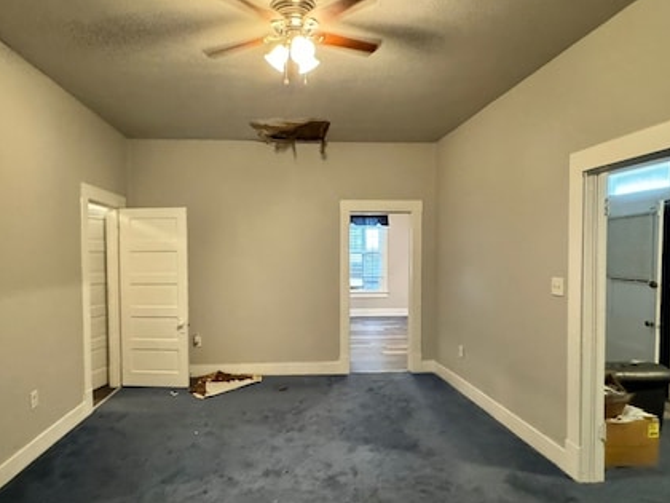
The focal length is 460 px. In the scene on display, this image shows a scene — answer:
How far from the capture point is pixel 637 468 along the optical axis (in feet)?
10.1

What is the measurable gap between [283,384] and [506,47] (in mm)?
3690

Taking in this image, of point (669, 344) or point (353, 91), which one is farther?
point (669, 344)

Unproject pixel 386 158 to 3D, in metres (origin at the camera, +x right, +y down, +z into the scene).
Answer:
(0.58, -1.07, 5.47)

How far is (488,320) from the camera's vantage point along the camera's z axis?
4.18m

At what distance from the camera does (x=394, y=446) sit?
3379 mm

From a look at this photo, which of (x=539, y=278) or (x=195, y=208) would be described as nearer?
(x=539, y=278)

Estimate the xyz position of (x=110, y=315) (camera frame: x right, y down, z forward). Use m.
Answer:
(-2.36, 0.67, 4.67)

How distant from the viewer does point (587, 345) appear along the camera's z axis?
2.90 meters

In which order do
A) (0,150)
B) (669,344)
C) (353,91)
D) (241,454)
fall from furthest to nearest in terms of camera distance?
(669,344)
(353,91)
(241,454)
(0,150)

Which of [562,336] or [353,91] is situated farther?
[353,91]

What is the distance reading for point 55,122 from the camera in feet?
11.0

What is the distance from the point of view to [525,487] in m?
2.82

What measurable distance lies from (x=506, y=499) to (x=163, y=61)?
11.3 feet

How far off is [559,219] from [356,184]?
2636 millimetres

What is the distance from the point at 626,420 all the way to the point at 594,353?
58 centimetres

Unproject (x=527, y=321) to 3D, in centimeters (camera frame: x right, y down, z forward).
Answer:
(142, 53, 354)

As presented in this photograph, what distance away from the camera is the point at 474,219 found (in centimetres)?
451

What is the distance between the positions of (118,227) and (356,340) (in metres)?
4.18

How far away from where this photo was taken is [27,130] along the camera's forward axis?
2989mm

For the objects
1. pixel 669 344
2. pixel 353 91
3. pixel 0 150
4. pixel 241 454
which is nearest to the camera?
pixel 0 150

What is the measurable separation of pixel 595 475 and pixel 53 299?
383 centimetres

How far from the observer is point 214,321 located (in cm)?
521
